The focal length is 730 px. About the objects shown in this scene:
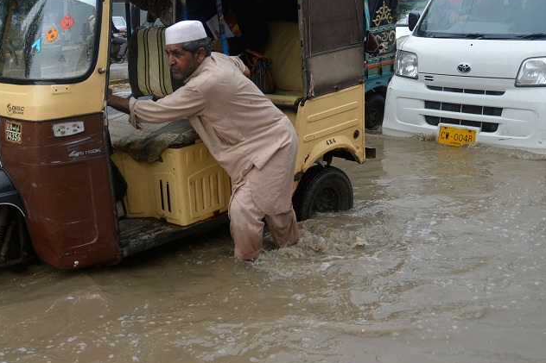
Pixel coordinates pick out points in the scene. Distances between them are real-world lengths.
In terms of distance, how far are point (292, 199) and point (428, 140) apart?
2.96 m

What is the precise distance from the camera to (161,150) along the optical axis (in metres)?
4.52

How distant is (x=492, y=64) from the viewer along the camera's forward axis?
7.31 m

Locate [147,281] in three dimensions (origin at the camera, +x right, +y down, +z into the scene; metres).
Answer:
(-0.80, 0.63, 4.58)

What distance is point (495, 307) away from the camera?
4.14 m

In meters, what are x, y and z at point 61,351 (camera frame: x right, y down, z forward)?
(-1.09, 0.88, 3.74)

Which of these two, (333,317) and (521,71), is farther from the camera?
(521,71)

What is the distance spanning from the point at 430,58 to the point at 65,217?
4849 mm

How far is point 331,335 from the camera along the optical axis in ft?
12.7

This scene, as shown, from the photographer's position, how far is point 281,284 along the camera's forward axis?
177 inches

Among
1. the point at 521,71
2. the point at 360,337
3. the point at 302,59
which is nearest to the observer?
the point at 360,337

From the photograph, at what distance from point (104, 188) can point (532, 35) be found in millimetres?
5044

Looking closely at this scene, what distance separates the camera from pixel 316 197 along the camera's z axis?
5580mm

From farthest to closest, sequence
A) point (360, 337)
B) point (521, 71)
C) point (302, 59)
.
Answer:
point (521, 71)
point (302, 59)
point (360, 337)

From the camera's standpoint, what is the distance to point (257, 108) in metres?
4.60

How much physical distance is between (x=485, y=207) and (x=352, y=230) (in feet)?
4.15

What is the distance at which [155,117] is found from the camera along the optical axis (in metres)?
4.26

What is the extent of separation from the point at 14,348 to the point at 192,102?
1711 mm

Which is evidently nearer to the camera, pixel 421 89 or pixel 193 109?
pixel 193 109

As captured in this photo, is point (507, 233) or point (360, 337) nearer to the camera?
point (360, 337)

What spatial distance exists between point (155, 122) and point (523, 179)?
150 inches

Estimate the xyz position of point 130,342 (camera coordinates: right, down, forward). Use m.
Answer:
(-0.75, 0.85, 3.82)

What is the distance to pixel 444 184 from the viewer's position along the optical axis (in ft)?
22.1
